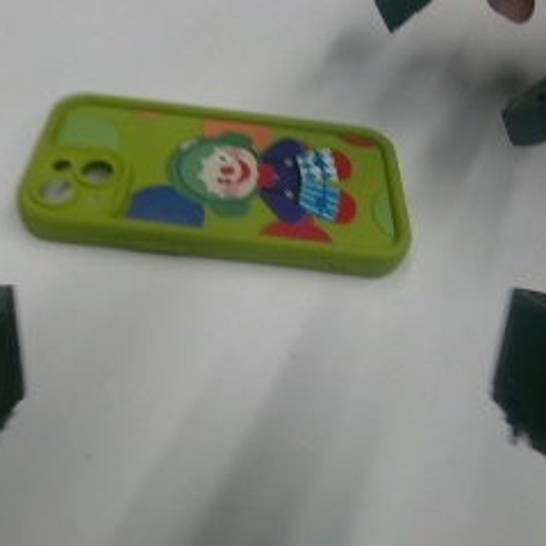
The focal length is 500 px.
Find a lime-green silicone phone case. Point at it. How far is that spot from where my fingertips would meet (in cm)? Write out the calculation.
Where the fingertips would meet: pixel (255, 306), depth ≈ 11.4 cm
Lime-green silicone phone case: pixel (176, 178), depth ≈ 19.8 cm
Forward = object depth - fingertip depth = 19.8 - 11.4 = 8.4 cm
Right of the fingertips ≈ -2.5 cm
Down from the fingertips ≈ -4.5 cm
Straight-line distance = √(forward² + right² + down²) = √(8.4² + (-2.5)² + (-4.5)²) = 9.9 cm
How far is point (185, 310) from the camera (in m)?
0.176
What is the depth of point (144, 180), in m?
0.196
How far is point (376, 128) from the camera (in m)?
0.244
